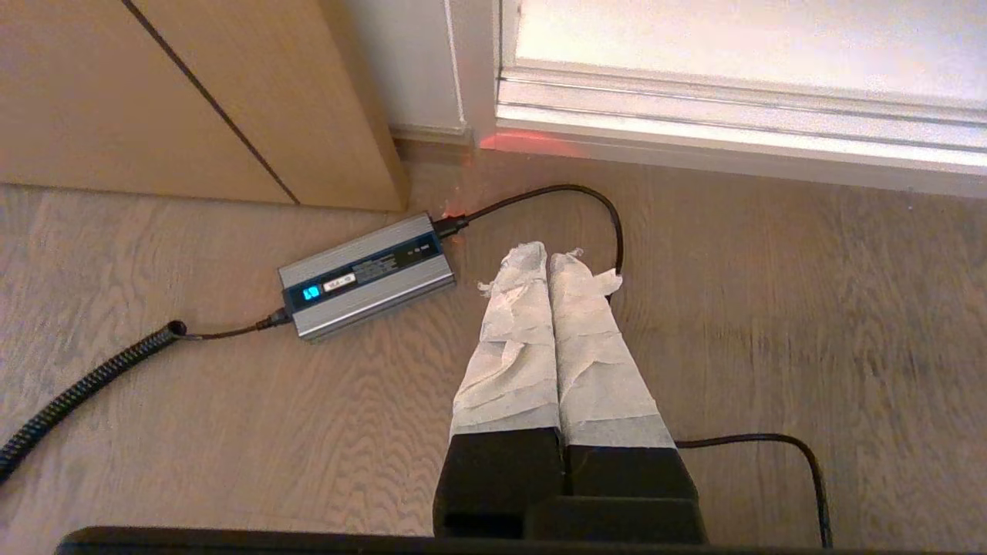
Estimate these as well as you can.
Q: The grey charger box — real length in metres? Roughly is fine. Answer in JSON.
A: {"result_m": 0.23}
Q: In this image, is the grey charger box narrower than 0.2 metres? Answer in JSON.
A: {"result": true}
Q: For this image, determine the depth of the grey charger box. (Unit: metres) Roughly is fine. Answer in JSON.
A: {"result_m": 0.70}
